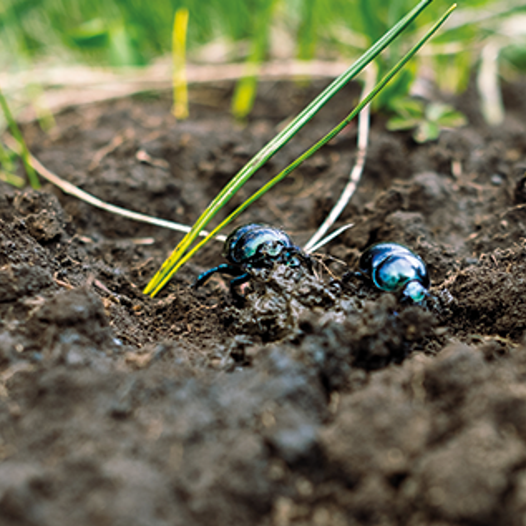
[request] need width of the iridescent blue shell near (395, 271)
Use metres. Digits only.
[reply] 0.009
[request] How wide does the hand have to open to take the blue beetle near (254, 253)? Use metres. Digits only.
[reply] 0.009
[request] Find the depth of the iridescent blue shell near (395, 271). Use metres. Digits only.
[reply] 0.164
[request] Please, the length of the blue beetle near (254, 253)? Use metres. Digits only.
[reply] 0.022
